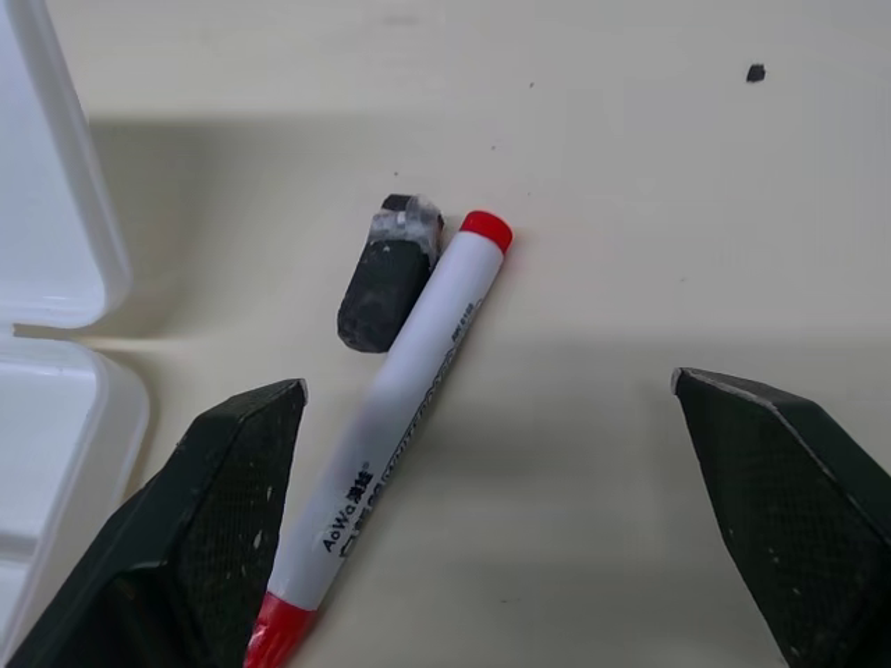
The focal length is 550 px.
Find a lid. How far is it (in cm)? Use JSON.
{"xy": [66, 274], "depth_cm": 13.4}
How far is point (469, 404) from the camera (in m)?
0.128
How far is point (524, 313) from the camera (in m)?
0.136
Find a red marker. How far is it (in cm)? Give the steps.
Position in the image: (316, 546)
Opposite edges: (347, 429), (400, 457)
Size in the image = sqrt((400 - 347)^2 + (457 - 429)^2) = 60 px
True size ≈ 1.3 cm
Distance = focal length * true size / size in the image = 550 * 1.3 / 60 = 11.9 cm
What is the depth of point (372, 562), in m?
0.117
